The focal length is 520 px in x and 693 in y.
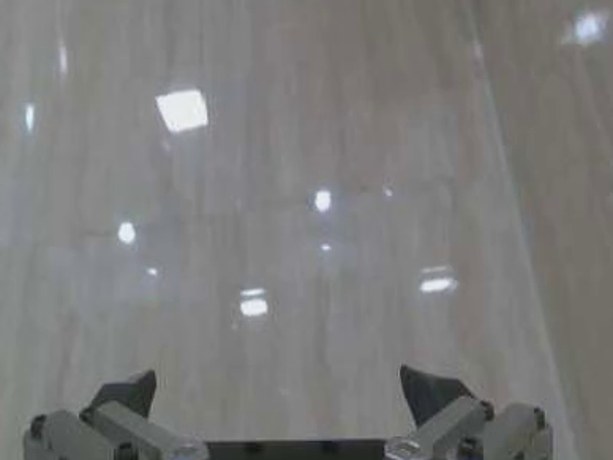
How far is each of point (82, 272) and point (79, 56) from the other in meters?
0.340

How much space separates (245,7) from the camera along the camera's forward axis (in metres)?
0.946

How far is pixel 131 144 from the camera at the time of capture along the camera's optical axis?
2.857 ft

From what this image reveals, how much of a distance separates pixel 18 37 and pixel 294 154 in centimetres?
60.2

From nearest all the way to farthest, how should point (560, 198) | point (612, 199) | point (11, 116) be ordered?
point (612, 199), point (560, 198), point (11, 116)

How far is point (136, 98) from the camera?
900mm

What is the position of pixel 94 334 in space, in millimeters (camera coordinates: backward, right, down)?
(-769, -334, 122)

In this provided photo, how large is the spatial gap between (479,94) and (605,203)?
34.2cm

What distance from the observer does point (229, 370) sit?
732 mm

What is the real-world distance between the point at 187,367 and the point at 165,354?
3.9 cm

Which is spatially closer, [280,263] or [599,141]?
[599,141]

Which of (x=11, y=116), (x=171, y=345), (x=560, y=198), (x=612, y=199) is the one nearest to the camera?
(x=612, y=199)

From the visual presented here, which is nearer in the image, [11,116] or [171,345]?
[171,345]

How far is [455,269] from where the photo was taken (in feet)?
2.471

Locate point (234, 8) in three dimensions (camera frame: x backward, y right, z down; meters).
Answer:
(-0.946, -0.138, -0.311)

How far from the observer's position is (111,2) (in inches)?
38.39

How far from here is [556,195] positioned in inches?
25.54

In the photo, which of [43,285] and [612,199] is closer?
[612,199]

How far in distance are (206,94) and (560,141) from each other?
0.554m

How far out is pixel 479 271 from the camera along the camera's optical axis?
74.8 cm

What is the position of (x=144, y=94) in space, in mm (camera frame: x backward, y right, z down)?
(-902, -296, -186)

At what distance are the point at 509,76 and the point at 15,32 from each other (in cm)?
91.0

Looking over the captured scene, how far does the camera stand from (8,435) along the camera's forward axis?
72.8cm
